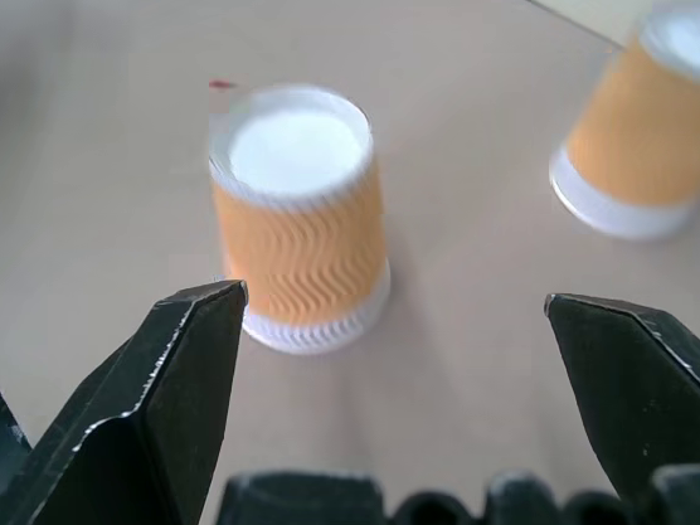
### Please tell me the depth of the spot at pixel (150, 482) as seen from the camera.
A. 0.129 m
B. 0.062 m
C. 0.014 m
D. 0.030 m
B

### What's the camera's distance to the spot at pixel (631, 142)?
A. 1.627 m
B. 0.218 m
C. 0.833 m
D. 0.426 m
B

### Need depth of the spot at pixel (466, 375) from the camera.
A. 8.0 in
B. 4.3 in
A

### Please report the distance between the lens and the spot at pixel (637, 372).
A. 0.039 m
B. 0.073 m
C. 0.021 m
B

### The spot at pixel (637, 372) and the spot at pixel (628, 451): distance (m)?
0.013 m

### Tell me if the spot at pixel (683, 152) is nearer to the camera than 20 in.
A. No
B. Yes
B

